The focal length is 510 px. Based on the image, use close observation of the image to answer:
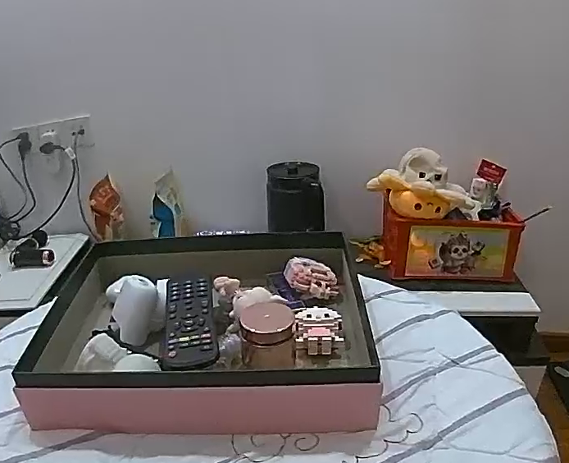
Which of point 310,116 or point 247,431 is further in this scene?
point 310,116

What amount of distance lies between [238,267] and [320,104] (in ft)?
2.663

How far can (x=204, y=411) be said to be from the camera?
34.5 cm

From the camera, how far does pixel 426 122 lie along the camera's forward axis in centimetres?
127.3

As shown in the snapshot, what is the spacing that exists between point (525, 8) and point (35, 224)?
1.495 m

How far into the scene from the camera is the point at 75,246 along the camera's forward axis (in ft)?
4.331

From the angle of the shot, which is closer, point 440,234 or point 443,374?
point 443,374

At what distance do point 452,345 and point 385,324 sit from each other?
0.223 ft

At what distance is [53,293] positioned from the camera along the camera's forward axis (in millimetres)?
1162

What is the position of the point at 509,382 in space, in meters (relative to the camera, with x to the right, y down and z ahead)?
(0.198, 0.121, 0.394)

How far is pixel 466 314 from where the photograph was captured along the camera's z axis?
1066 millimetres

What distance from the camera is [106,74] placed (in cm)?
122.8

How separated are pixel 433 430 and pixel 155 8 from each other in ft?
3.833

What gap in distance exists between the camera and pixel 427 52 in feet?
3.949

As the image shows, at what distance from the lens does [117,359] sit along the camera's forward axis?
368mm

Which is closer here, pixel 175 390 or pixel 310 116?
pixel 175 390

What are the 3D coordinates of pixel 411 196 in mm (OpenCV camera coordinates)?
(277, -83, 1091)

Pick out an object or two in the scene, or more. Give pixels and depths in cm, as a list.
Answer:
- remote (188, 322): 41.3 cm
- tray (198, 410): 34.4 cm
